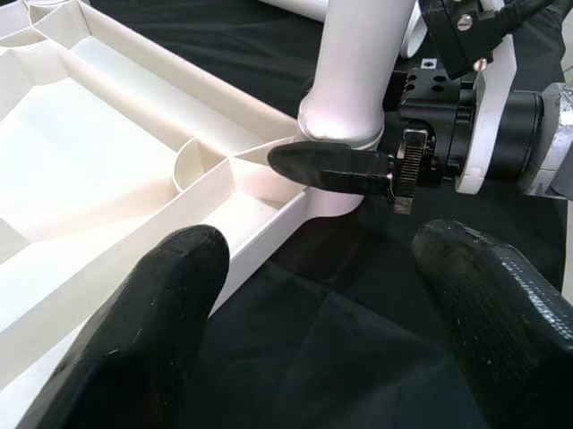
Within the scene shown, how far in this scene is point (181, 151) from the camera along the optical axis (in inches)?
9.54

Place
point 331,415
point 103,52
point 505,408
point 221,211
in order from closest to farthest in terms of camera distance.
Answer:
point 505,408, point 331,415, point 221,211, point 103,52

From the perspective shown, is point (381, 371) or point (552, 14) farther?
point (552, 14)

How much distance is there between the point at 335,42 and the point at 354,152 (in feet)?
0.17

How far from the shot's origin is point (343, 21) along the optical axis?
0.16 m

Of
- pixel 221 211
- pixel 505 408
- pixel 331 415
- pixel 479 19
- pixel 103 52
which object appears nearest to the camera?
pixel 505 408

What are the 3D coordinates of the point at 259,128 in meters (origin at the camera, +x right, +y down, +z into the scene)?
(-0.021, -0.061, 0.263)

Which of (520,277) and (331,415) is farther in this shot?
(331,415)

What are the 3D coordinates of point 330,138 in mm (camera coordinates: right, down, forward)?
(23, -40, 196)

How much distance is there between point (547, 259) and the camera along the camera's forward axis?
232 mm

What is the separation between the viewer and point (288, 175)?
0.653 ft

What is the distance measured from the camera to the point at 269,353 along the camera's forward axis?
20.5 centimetres

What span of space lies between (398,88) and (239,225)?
0.12 metres

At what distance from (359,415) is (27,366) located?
16.8 centimetres

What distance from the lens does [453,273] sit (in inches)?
3.10

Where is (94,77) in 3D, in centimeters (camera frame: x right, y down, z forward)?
(-15.5, -10.9, 29.3)

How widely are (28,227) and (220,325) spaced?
13.6 centimetres

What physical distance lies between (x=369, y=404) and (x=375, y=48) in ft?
0.57

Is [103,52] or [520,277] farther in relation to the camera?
[103,52]

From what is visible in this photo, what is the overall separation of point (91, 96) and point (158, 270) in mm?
290

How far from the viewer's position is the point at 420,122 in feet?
0.57

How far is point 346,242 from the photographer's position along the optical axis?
0.790 ft

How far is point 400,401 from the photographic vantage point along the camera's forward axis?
188 millimetres
